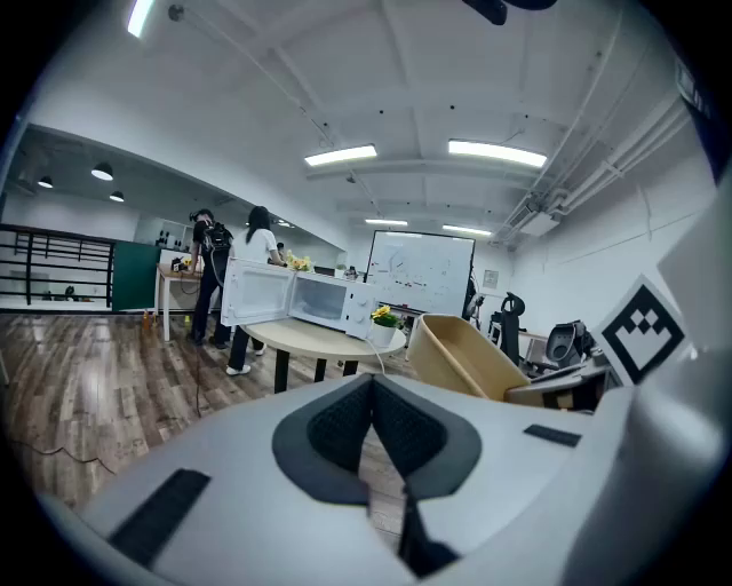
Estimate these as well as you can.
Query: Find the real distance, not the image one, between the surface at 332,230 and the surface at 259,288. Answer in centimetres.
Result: 497.6
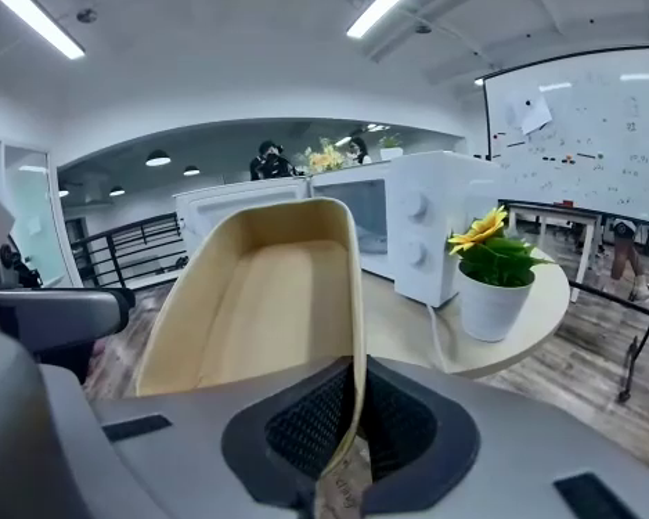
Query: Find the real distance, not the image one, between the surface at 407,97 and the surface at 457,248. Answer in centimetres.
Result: 463.6
